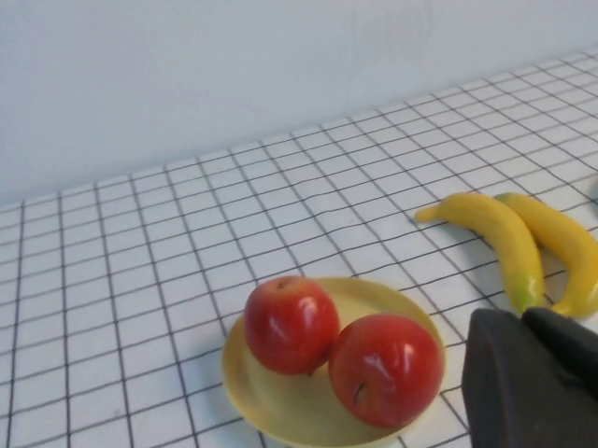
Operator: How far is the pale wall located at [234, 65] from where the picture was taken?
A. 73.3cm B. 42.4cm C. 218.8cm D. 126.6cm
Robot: A
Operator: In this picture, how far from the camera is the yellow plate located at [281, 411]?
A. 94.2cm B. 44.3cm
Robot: B
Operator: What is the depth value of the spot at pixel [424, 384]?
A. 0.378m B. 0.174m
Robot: A
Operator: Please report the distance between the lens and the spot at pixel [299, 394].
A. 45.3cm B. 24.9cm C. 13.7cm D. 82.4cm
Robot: A
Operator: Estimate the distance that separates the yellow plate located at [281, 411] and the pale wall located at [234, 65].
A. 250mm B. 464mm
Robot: B
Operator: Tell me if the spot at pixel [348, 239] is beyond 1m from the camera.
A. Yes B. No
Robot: B
